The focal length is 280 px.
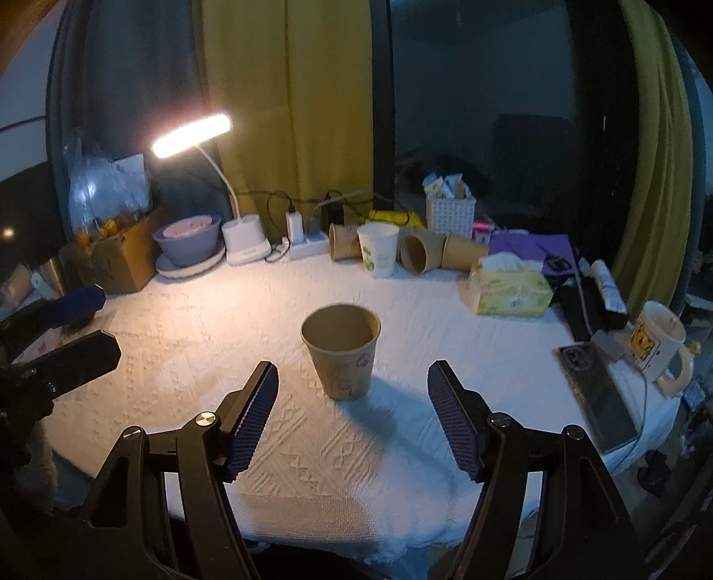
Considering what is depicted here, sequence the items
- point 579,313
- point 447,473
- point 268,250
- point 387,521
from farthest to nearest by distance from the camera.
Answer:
point 268,250
point 579,313
point 447,473
point 387,521

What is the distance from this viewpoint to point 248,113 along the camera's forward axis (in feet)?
1.470

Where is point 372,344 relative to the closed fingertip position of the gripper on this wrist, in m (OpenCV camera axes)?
(0.016, 0.008, 0.103)

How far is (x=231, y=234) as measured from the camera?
0.551m

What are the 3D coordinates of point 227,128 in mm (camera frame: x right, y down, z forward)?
(-208, -271, 360)

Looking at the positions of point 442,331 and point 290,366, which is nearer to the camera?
point 290,366

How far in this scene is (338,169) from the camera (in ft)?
1.769

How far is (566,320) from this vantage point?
0.335m

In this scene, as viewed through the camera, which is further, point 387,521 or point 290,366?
point 290,366

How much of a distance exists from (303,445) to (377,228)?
370 mm

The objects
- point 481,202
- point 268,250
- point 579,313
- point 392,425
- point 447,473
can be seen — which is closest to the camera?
point 447,473

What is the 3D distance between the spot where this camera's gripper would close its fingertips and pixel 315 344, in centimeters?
13.9

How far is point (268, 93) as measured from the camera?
0.443 meters

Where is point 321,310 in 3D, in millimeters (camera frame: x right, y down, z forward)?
(-31, 18, 271)

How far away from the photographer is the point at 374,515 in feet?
0.547

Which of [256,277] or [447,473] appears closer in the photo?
[447,473]

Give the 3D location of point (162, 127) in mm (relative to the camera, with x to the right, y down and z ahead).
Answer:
(-458, -398, 452)

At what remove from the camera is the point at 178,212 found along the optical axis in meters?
0.589

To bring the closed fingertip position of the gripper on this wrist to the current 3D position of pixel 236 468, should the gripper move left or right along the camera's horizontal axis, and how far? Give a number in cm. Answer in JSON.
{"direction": "left", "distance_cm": 3.5}

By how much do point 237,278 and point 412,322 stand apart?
337 mm

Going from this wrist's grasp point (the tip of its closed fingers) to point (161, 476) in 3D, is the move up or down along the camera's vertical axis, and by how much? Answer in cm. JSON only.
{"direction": "down", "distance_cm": 2.1}

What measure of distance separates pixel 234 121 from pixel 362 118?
0.262 metres

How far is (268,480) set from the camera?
0.194 metres

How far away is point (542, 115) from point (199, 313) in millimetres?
1077

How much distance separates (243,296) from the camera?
0.442m

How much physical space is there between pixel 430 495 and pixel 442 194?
0.517 metres

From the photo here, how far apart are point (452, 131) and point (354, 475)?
73.4cm
